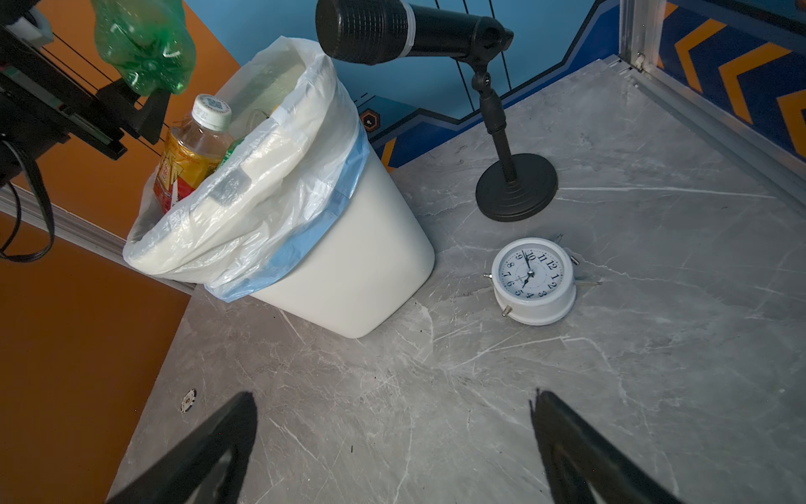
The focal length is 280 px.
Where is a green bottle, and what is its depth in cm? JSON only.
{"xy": [144, 43], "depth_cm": 23.8}
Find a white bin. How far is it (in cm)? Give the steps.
Pixel: (367, 265)
Edge pixels: (310, 321), (407, 205)
Size in pixels = √((407 - 310)² + (321 - 205)²) = 151 px
True size ≈ 17.6 cm
Depth = focal length × true size / size in pixels = 280 × 17.6 / 151 = 32.6 cm
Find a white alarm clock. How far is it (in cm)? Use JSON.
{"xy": [533, 266], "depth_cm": 32.0}
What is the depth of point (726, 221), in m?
0.28
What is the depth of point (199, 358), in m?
0.64
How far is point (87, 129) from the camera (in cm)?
21.9
